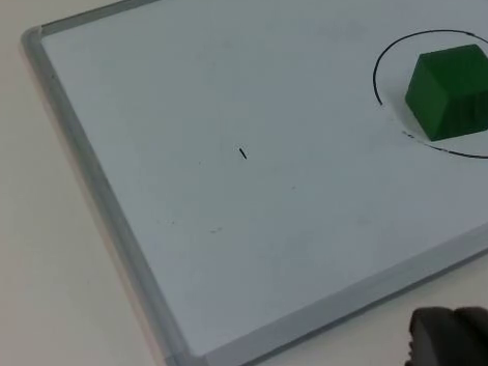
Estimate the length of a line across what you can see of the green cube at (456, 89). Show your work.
True span ~ 6.9 cm
Edge pixels: (448, 49), (465, 134)
Span in pixels = sqrt((465 - 448)**2 + (134 - 49)**2) = 87 px
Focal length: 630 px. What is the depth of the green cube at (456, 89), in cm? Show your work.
Depth = focal length * true span / span in pixels = 630 * 6.9 / 87 = 50.0 cm
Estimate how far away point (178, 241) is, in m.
0.460
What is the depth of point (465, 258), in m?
0.443
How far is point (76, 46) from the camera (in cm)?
61.0
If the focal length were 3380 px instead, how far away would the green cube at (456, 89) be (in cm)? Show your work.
Depth = focal length * true span / span in pixels = 3380 * 6.9 / 87 = 268.1 cm
